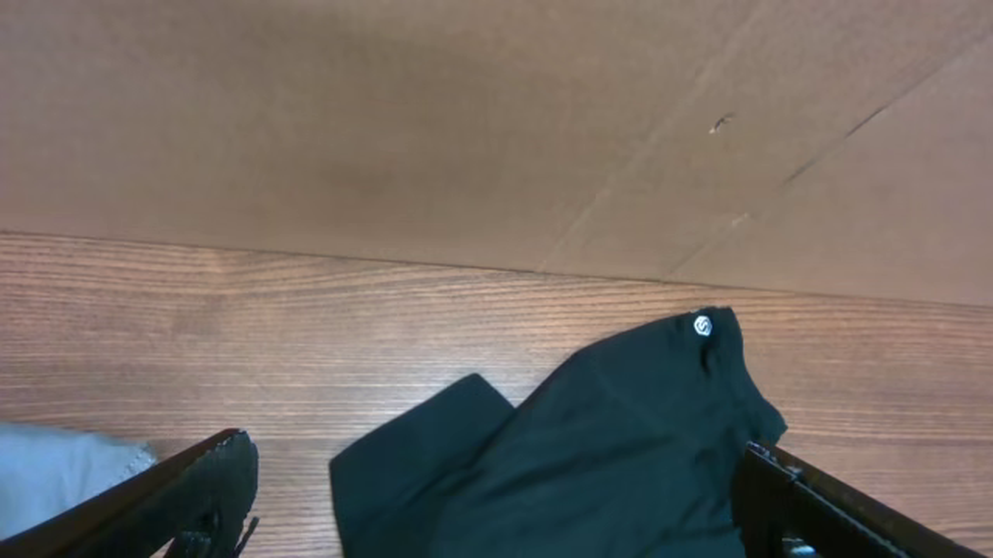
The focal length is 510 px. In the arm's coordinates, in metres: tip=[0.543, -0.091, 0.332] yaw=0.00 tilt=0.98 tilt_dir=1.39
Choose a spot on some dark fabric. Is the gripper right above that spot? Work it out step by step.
Dark fabric: at (584, 473)
Where the gripper would land: (378, 527)
Error right in the image: about 0.170 m
Error up in the image: about 0.047 m
Image right, in the arm's axes = (cos(yaw), sin(yaw)) = (cos(0.00), sin(0.00)) = (1.000, 0.000)
Image up, in the arm's axes = (-sin(yaw), cos(yaw)) = (0.000, 1.000)
Move = error right * image right + error up * image up = 0.170 * (1.000, 0.000) + 0.047 * (0.000, 1.000) = (0.170, 0.047) m
Target = tip + move = (0.543, -0.091) + (0.170, 0.047) = (0.713, -0.044) m
Distance to move = sqrt(0.170^2 + 0.047^2) = 0.176 m
Lined up (within 0.02 m)? 0.176 >= 0.02, so no
